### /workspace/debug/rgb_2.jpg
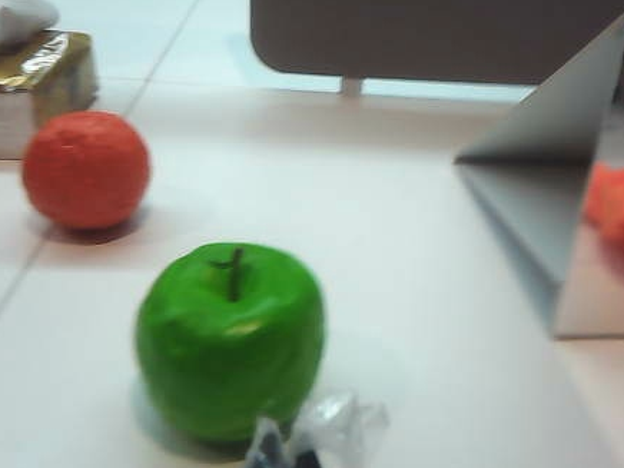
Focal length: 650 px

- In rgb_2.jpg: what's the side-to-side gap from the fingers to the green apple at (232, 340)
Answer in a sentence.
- The side offset from the fingertips to the green apple at (232, 340) works out to 35 mm to the left.
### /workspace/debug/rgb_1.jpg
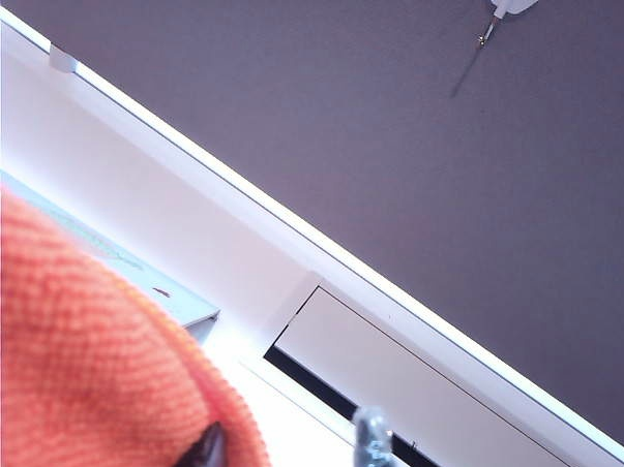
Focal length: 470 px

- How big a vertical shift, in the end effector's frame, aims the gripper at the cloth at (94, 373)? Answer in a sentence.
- In the tool frame, the up-or-down offset from the tool line to the cloth at (94, 373) is 28 mm up.
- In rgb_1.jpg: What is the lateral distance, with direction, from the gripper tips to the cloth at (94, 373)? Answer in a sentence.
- The sideways correction needed to align the end effector with the cloth at (94, 373) is 27 mm to the left.
